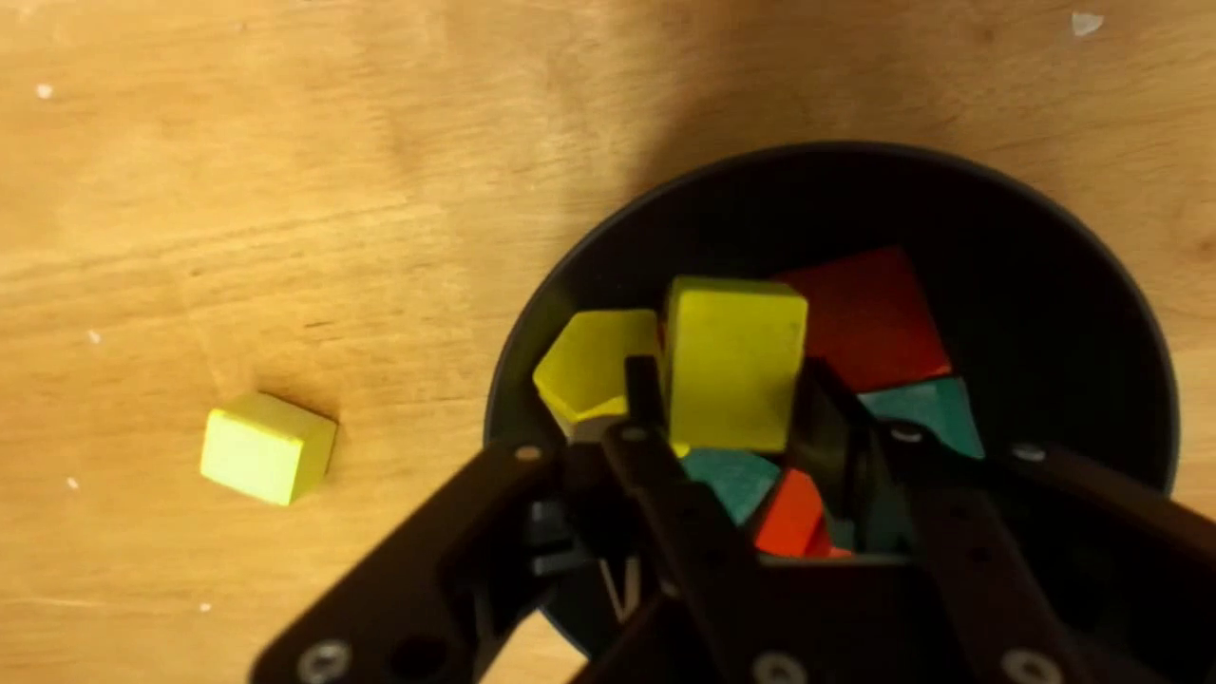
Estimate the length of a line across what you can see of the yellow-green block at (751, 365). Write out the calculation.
Physical span ≈ 3.0 cm
Endpoints: (670, 360), (799, 368)
Span in the image = sqrt((799 - 670)^2 + (368 - 360)^2) = 129 px
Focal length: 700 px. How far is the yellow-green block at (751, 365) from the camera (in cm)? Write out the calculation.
Distance = focal length * physical span / span in the image = 700 * 3.0 / 129 = 16.3 cm
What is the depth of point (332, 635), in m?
0.080
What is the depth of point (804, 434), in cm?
16.6
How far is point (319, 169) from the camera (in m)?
0.234
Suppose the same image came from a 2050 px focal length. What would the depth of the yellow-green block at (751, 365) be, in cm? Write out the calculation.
Distance = focal length * physical span / span in the image = 2050 * 3.0 / 129 = 47.7 cm
